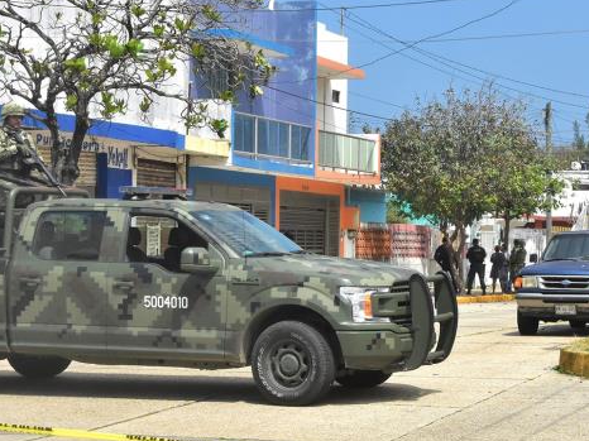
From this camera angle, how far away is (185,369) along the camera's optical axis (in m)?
14.2

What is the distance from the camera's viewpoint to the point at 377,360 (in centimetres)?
1059

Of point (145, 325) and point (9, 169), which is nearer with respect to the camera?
point (145, 325)

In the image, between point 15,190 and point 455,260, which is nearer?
point 15,190

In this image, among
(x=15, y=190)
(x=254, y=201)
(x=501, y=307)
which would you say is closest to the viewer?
(x=15, y=190)

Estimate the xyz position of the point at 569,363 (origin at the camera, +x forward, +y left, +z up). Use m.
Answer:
(13.19, -2.96, -1.54)

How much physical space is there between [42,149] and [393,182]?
16.3m

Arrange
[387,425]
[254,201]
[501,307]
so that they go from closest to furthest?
1. [387,425]
2. [501,307]
3. [254,201]

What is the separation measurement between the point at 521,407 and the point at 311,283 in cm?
215

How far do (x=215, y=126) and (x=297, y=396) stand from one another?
9076 mm

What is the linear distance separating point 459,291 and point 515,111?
7.77 metres

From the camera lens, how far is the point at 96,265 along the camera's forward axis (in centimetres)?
1131

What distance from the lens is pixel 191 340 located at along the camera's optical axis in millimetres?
10947

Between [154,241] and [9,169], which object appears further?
[9,169]

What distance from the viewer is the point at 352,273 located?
10.7m

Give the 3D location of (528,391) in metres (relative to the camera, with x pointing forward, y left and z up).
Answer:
(11.85, -2.27, -1.65)

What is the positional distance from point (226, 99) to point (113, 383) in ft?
26.7

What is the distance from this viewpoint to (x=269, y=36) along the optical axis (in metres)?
39.6

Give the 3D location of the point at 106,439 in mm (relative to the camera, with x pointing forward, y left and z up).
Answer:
(9228, 1407, -1639)

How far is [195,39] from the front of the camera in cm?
2036

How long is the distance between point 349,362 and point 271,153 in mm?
25776

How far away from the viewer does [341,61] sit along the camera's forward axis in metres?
45.8

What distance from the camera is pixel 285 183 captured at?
3931cm
